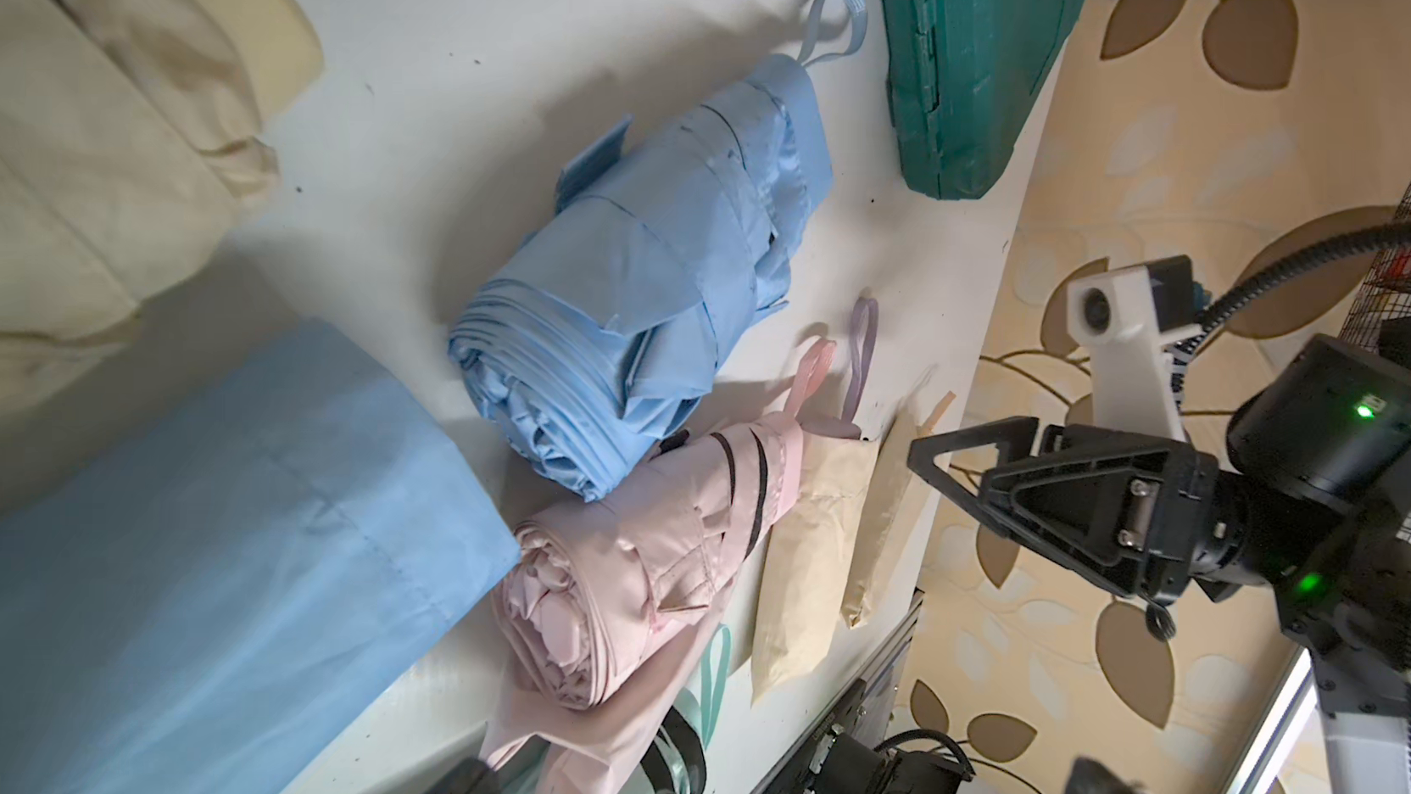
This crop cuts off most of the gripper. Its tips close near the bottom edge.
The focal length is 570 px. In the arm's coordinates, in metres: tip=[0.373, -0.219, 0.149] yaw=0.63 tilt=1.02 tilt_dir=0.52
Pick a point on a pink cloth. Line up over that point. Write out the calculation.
Pink cloth: pixel (611, 601)
Spot straight below the gripper: (450, 577)
Error right in the picture ≈ 0.036 m
Error up in the picture ≈ -0.032 m
Picture right, in the arm's axes = (cos(yaw), sin(yaw)) = (cos(0.63), sin(0.63)) = (0.808, 0.589)
Picture up, in the arm's axes = (-sin(yaw), cos(yaw)) = (-0.589, 0.808)
Move = error right × picture right + error up × picture up = 0.036 × (0.808, 0.589) + (-0.032) × (-0.589, 0.808) = (0.048, -0.005) m
New position = tip + move = (0.373, -0.219) + (0.048, -0.005) = (0.421, -0.224) m
Length of the move = √(0.048² + (-0.005)²) = 0.048 m
Already lined up (within 0.02 m)? 0.048 ≥ 0.02, so no
